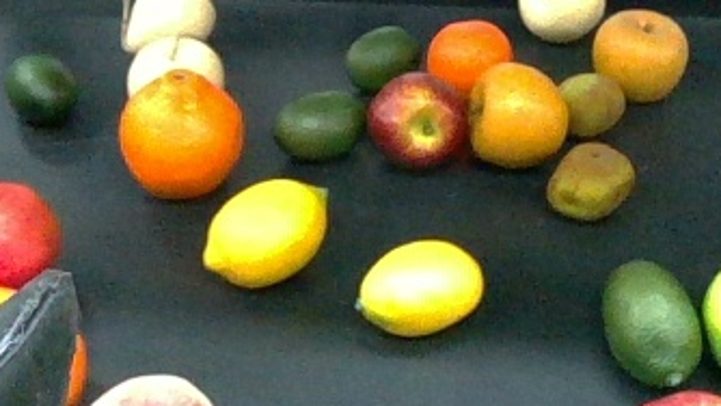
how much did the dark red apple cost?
i can't tell its price from the photo.

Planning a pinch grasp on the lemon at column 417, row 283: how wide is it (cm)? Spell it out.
Nine centimetres

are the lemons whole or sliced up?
they're both whole.

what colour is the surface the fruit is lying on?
it's a dark, blackish colour.

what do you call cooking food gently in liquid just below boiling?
simmering

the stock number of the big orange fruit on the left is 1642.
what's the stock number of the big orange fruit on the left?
its stock number is 1642.

